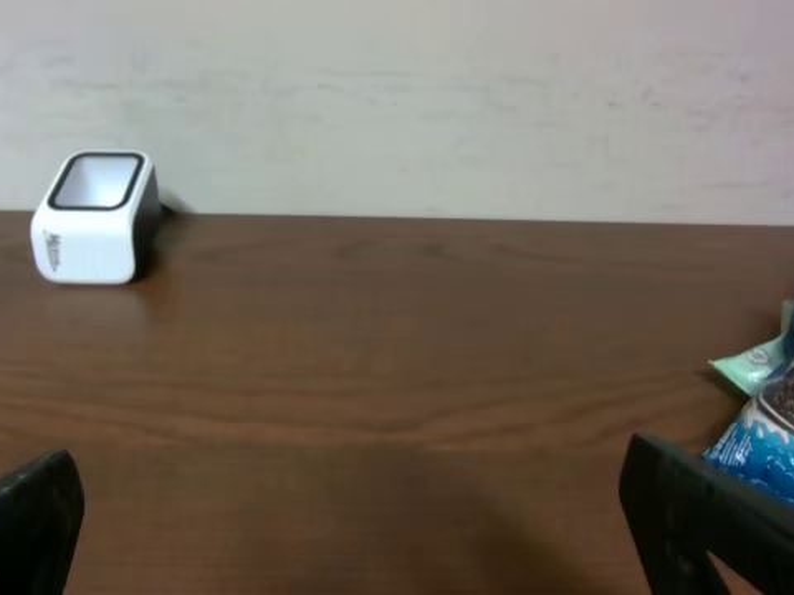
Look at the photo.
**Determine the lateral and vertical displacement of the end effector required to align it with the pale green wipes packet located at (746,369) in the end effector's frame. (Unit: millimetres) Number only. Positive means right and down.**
(265, 117)

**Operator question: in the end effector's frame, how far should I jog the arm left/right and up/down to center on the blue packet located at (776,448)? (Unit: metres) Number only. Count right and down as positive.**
(0.232, 0.121)

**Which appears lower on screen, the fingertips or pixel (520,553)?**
Pixel (520,553).

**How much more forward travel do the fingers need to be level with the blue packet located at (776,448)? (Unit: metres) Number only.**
0.153

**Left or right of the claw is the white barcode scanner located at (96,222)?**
left

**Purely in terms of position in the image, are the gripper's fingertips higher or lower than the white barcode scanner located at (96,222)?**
Lower.

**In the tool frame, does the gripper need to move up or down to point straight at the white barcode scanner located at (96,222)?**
down

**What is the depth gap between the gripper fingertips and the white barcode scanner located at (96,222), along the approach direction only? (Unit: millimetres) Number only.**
362

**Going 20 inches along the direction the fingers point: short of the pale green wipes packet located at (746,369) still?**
No.

